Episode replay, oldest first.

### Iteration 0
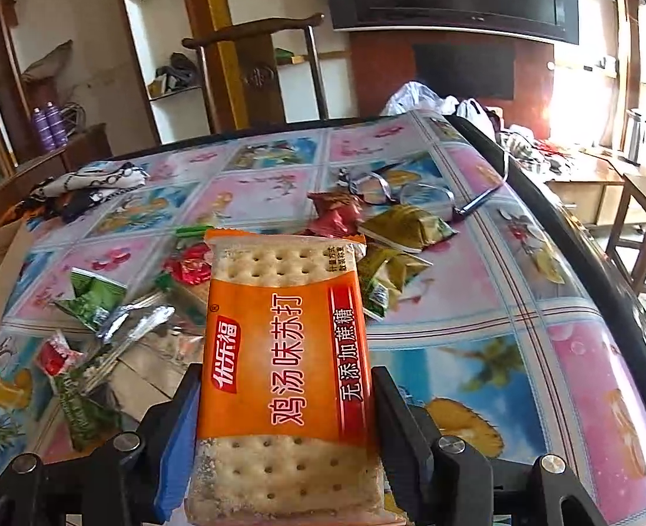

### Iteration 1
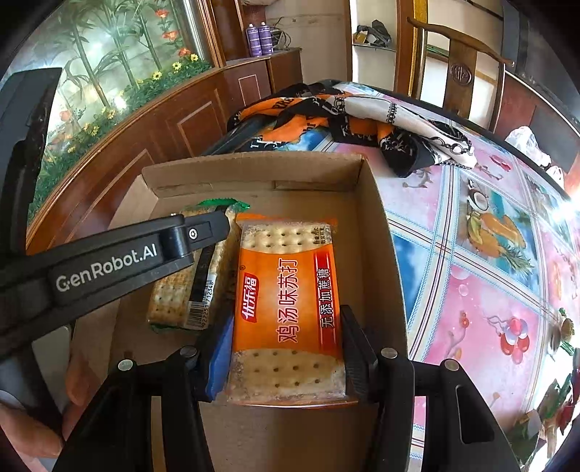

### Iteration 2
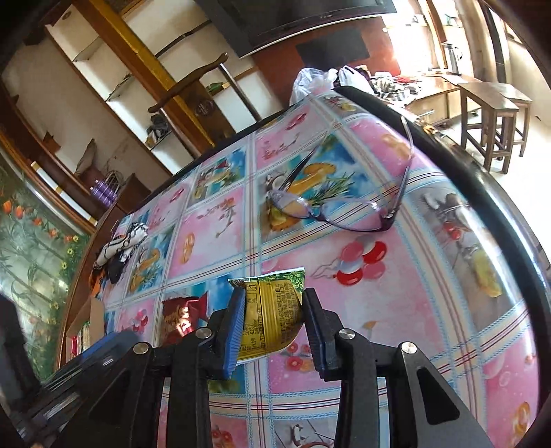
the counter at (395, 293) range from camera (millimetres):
124
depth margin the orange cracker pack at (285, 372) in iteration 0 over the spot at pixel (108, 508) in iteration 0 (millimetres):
59
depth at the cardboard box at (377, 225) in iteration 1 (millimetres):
128
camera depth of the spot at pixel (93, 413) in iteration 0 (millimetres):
146
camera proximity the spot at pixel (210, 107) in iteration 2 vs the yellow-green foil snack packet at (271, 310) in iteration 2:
yellow-green foil snack packet at (271, 310) in iteration 2
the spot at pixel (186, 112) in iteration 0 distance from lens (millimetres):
1464
